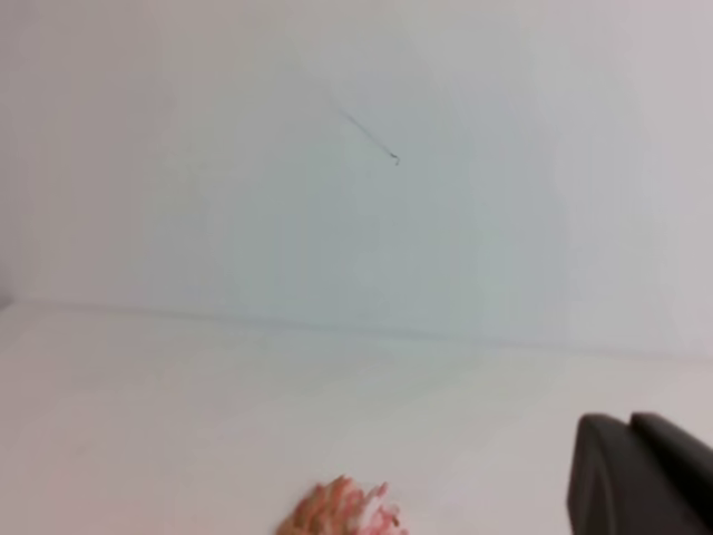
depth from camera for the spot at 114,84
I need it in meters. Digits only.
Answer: 0.644
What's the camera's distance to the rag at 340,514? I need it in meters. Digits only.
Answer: 0.484
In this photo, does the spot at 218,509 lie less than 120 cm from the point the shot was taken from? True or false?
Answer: true
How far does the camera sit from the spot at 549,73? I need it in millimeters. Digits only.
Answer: 540
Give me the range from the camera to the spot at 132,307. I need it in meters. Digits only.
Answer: 0.770
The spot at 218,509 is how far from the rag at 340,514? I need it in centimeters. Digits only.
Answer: 9.0
